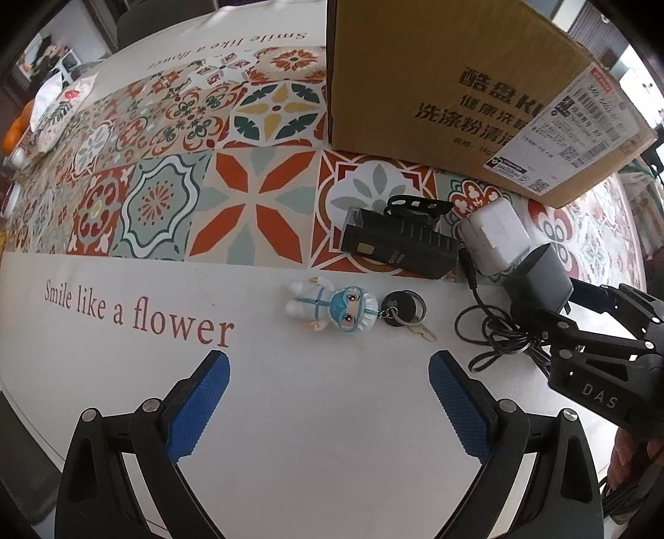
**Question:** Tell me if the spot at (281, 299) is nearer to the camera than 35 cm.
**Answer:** yes

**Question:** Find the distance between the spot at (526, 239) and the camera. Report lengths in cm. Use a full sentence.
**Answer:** Relative to the camera, the spot at (526, 239) sits at a depth of 14.1 cm.

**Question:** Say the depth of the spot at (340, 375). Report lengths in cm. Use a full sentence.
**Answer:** The distance from the camera to the spot at (340, 375) is 15.2 cm.

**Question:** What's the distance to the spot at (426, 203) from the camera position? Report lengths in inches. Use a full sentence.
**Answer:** The distance between the lens and the spot at (426, 203) is 6.3 in.

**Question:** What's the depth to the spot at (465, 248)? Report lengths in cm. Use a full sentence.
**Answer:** The camera sees the spot at (465, 248) at a depth of 16.2 cm.

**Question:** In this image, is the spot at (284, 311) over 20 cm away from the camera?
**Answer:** no

